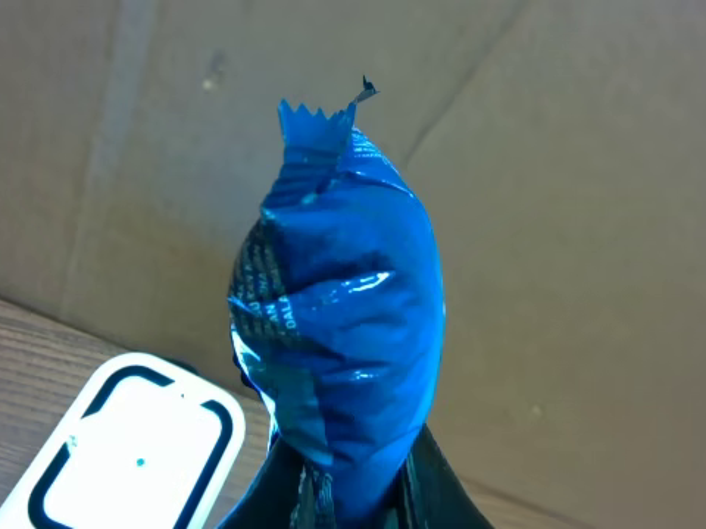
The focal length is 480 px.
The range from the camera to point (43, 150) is 25.9 cm.
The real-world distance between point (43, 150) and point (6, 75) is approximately 4.0 cm.
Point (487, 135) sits 22.2 cm from the camera.
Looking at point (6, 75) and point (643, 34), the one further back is point (6, 75).
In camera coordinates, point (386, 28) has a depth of 19.8 cm.
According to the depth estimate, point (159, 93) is 22.9 cm from the camera.
